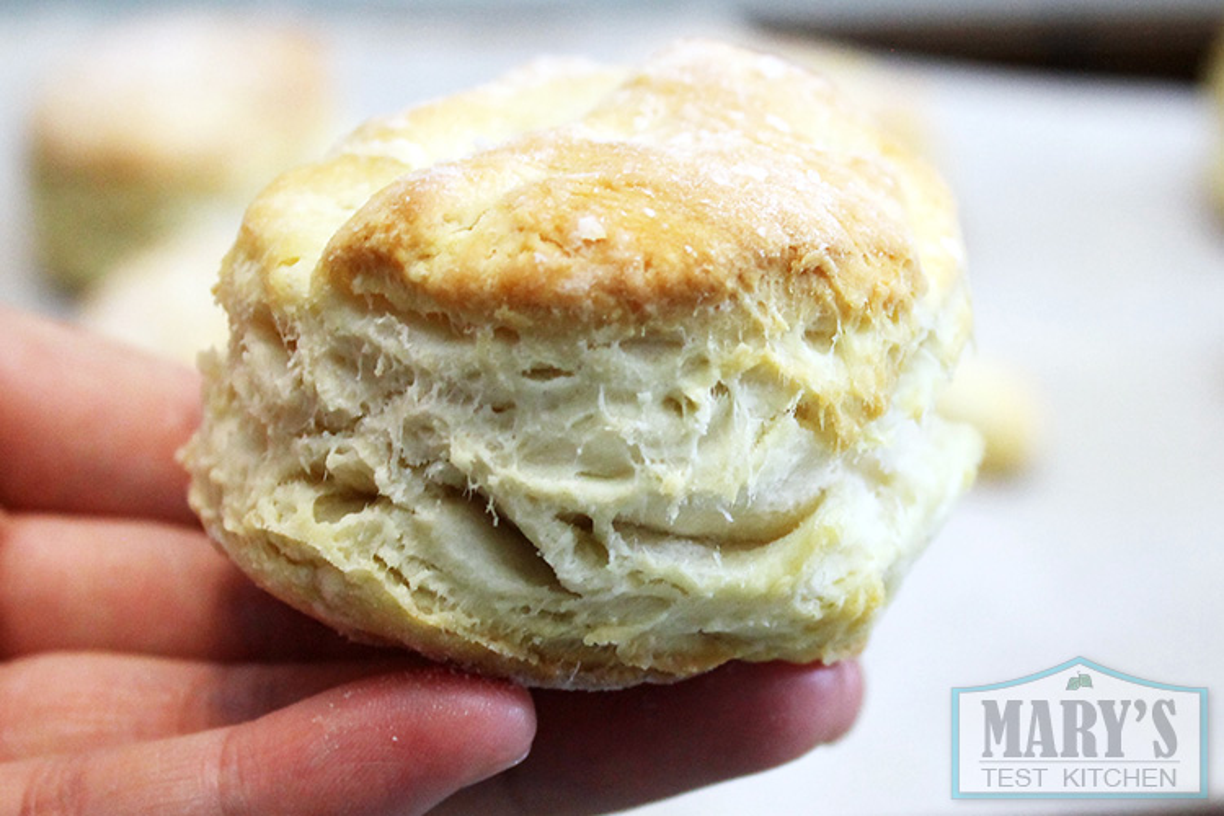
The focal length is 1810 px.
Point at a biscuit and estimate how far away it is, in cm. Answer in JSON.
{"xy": [596, 376], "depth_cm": 14.3}
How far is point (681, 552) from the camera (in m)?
0.150
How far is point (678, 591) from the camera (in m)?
0.149
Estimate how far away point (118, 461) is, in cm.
20.9
